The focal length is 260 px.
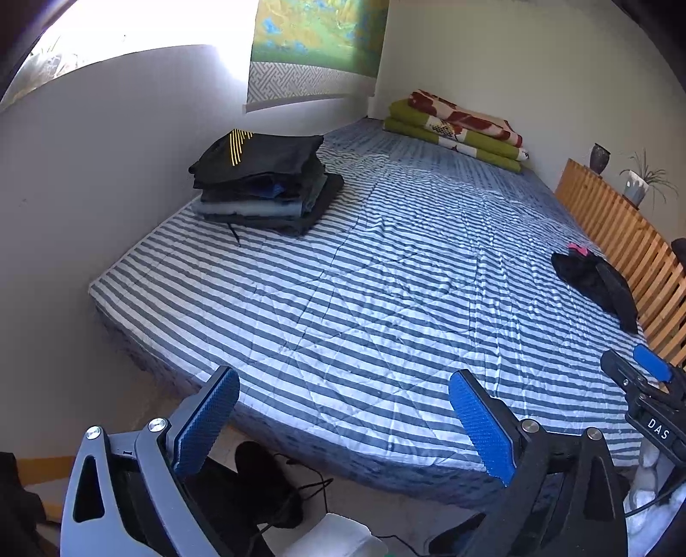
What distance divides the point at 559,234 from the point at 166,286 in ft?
3.75

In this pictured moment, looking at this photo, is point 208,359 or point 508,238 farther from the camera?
point 508,238

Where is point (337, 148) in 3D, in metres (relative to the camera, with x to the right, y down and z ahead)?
(-0.031, -0.601, 0.987)

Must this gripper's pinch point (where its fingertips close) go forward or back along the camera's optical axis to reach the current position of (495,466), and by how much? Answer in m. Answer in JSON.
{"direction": "back", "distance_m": 0.065}

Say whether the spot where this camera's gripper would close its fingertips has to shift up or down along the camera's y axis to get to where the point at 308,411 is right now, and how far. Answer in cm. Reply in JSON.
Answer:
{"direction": "down", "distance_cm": 9.7}

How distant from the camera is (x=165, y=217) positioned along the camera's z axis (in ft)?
1.70

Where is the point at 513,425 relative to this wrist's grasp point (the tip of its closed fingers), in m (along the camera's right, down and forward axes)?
(0.058, 0.011, -0.062)

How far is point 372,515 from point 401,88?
92.81 inches

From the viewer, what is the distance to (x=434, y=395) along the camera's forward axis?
0.30m

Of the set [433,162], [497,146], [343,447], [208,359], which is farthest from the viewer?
[497,146]

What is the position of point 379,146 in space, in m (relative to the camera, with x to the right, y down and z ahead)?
(0.164, -0.685, 1.101)

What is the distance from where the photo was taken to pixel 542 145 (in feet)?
4.41

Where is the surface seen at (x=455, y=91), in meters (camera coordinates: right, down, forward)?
(0.803, -1.448, 1.377)

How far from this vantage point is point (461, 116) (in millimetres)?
1184

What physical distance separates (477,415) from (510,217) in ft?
2.74

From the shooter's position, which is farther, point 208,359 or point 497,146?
point 497,146

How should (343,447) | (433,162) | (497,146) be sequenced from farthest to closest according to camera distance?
(497,146), (433,162), (343,447)

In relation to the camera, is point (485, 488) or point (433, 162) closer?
point (485, 488)

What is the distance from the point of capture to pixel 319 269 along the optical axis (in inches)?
17.51

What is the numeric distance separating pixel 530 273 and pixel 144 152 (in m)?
0.90

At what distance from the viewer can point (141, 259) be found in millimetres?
416

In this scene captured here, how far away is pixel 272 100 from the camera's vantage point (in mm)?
641

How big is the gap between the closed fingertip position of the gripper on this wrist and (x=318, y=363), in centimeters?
20.2

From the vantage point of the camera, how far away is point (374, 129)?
140.7 centimetres

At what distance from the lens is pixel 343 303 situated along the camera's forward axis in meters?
0.40

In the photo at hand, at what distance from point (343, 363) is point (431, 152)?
1250 mm

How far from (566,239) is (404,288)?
767 millimetres
